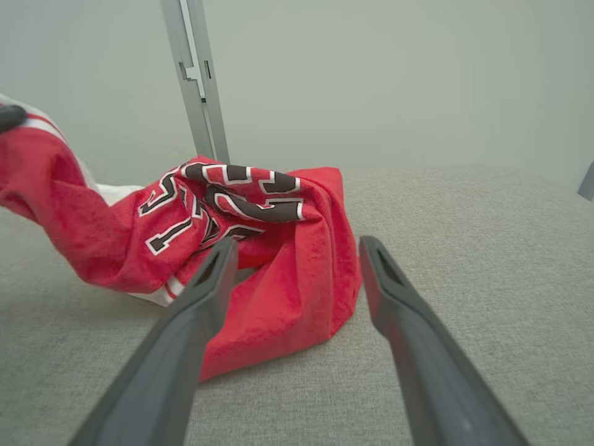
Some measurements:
Q1. checking depth order, point <226, 266> or point <390, 184> nearer the camera?
A1. point <226, 266>

Q2. Find out if point <436, 414> is farther than 10 cm from the camera
A2. Nope.

Q3. Depth of point <75, 397> from the viewer in cm?
A3. 18.4

Q4. How far does point <120, 52> lie from the point of view of this shot in cm?
A4. 62.6

Q5. Distance between point <436, 414> and point <120, 52> please
Answer in cm.
A5. 80.3

Q6. If I'm looking through this camera, how far away is point <288, 166> in cm?
A6. 77.1

